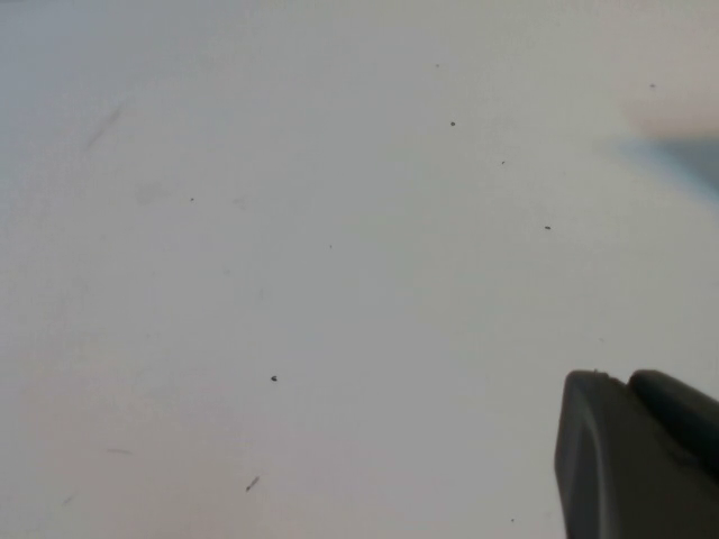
Question: Tell me the distance between the camera and the spot at pixel (694, 116). (in meters) Digits only.
Answer: 0.404

Question: Tell me the distance between the camera and the spot at pixel (317, 98). (in meters) Digits only.
Answer: 0.463

Question: Tell me the distance between the camera and the spot at pixel (61, 298). (in meters) Digits only.
Answer: 0.345

